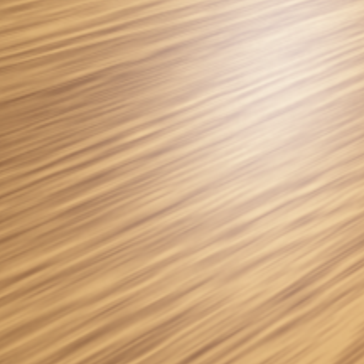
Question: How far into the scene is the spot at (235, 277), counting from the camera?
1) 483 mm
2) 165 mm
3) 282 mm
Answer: 3

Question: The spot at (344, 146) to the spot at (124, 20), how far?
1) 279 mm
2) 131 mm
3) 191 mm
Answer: 2

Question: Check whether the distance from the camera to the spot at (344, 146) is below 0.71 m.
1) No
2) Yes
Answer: 2

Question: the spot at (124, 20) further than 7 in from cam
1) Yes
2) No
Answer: 1

